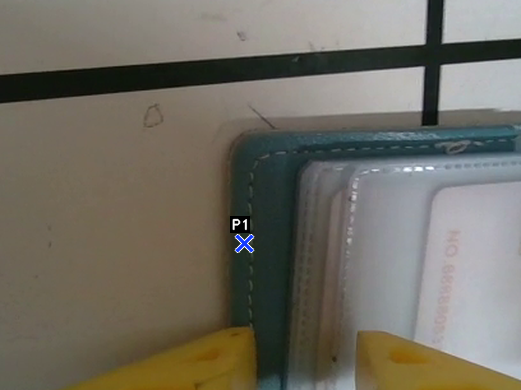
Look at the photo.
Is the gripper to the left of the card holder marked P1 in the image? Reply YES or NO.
NO.

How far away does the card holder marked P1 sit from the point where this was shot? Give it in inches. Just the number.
3.5

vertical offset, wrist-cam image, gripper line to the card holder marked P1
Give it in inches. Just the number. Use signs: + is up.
+0.9

